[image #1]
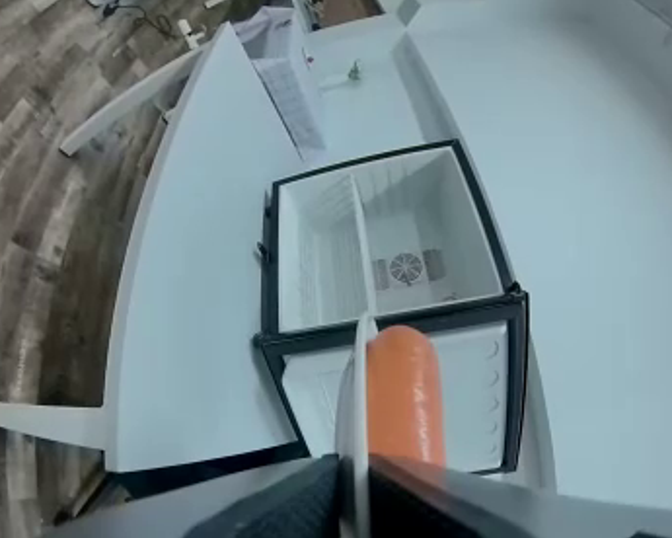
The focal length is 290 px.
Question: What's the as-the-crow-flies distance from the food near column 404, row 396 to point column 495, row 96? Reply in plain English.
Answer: The Euclidean distance from the food near column 404, row 396 to point column 495, row 96 measures 1909 mm.

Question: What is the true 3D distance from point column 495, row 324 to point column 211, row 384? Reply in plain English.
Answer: distance from point column 495, row 324 to point column 211, row 384 is roughly 439 mm

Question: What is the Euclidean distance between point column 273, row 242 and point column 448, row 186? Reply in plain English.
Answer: The 3D distance between point column 273, row 242 and point column 448, row 186 comes to 429 mm.

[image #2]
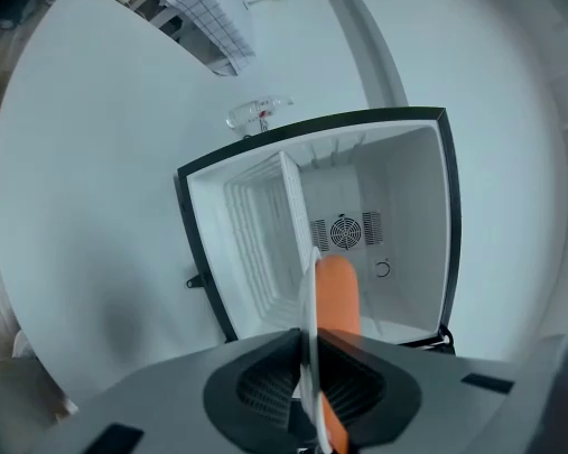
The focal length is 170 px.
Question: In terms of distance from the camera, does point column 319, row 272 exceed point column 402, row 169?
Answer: No.

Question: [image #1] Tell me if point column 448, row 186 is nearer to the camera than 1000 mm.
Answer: Yes.

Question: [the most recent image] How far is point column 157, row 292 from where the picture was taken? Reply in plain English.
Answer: The distance between the lens and point column 157, row 292 is 231 mm.

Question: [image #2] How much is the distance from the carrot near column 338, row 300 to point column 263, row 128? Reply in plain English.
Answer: The real-world distance between the carrot near column 338, row 300 and point column 263, row 128 is approximately 541 mm.

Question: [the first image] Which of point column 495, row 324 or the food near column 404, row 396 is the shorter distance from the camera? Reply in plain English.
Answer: Between point column 495, row 324 and the food near column 404, row 396, the one that comes first in depth is the food near column 404, row 396.

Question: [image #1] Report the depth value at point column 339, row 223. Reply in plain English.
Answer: The distance between the lens and point column 339, row 223 is 842 mm.

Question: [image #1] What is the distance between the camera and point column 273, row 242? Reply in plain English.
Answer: The camera's distance to point column 273, row 242 comes out to 638 mm.

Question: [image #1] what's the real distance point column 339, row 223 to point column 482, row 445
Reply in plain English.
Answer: As the crow flies, point column 339, row 223 to point column 482, row 445 is 659 mm.

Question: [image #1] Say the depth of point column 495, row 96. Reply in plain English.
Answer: The camera depth at point column 495, row 96 is 1460 mm.

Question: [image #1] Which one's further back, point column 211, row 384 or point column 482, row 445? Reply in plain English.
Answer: Of point column 211, row 384 and point column 482, row 445, the more distant from the viewpoint is point column 482, row 445.

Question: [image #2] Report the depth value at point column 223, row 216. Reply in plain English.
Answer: The depth of point column 223, row 216 is 359 mm.

